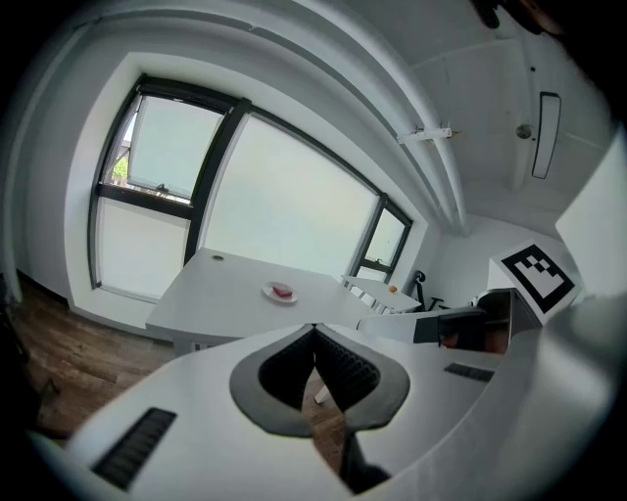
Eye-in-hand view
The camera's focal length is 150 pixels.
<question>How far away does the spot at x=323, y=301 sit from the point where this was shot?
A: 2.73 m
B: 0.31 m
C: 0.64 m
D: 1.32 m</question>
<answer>C: 0.64 m</answer>
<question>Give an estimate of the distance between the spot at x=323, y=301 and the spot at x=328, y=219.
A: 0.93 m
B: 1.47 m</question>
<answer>A: 0.93 m</answer>
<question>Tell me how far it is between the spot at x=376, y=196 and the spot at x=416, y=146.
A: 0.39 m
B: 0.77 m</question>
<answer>B: 0.77 m</answer>
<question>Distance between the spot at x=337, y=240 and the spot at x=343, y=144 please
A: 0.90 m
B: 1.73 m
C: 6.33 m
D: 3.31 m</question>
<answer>A: 0.90 m</answer>
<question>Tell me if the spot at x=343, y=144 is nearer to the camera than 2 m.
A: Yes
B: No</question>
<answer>A: Yes</answer>
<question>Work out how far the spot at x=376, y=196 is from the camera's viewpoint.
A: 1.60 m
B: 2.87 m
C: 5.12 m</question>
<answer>A: 1.60 m</answer>
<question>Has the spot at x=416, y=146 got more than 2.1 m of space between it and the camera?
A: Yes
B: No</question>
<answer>B: No</answer>
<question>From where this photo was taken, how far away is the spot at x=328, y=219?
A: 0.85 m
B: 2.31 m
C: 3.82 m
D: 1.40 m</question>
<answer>D: 1.40 m</answer>
